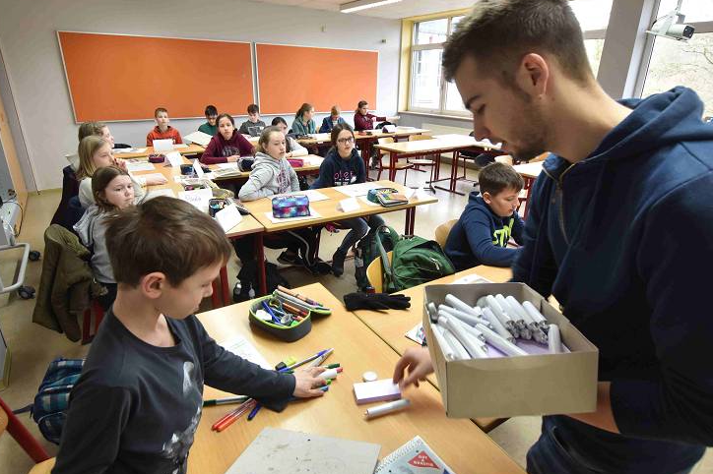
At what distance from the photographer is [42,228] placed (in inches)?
181

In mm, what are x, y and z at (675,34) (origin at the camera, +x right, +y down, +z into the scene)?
(2802, -1783, 3485)

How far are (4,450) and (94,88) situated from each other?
230 inches

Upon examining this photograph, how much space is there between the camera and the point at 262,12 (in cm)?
713

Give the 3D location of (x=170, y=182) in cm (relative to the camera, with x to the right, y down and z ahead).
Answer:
(-170, -50, 356)

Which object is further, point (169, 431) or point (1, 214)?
point (1, 214)

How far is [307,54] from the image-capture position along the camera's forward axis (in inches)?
309

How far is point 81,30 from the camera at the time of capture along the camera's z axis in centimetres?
570

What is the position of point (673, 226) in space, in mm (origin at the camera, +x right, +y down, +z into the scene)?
(430, -14, 543)

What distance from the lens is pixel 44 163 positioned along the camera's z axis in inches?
234

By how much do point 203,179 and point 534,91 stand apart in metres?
3.28

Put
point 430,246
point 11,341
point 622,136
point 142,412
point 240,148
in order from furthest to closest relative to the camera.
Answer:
point 240,148
point 11,341
point 430,246
point 142,412
point 622,136

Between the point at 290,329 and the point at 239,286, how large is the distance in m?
1.95

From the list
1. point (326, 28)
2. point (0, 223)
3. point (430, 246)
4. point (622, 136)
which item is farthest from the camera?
point (326, 28)

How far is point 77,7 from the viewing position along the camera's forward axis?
561 cm

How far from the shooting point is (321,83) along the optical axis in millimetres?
8195

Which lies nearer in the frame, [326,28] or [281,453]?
[281,453]

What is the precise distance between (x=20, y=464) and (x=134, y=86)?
606cm

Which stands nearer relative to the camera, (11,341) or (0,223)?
(11,341)

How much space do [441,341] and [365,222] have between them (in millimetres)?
2827

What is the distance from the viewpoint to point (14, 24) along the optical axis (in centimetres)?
530

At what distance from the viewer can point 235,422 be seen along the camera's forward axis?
3.39 ft

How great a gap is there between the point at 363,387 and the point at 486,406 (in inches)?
19.9
